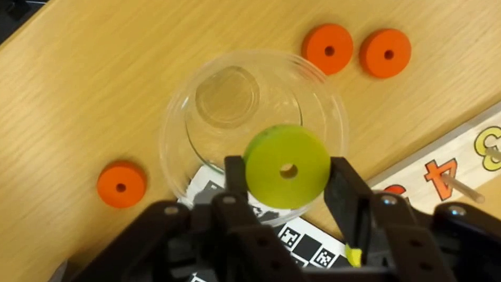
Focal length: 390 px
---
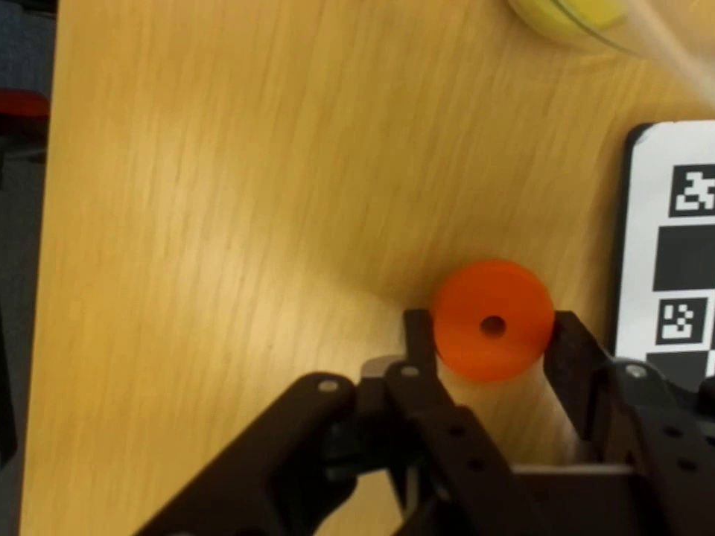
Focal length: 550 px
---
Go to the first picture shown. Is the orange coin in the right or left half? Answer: left
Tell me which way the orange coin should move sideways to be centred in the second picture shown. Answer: left
